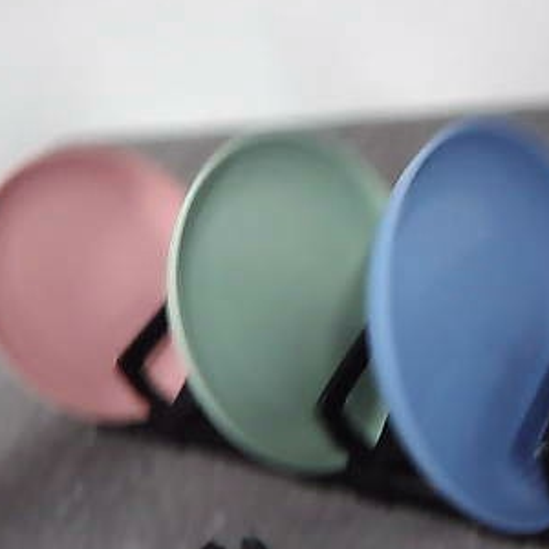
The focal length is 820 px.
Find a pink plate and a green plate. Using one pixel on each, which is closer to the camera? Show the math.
Pink plate: at (70, 244), depth ≈ 59.0 cm
Green plate: at (280, 213), depth ≈ 48.4 cm
Comparison: 48.4 < 59.0
Answer: green plate
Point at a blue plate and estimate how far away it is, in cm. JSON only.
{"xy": [493, 273], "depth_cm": 41.8}
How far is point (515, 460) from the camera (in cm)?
41.6
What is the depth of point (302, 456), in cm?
45.7
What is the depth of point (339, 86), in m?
0.819
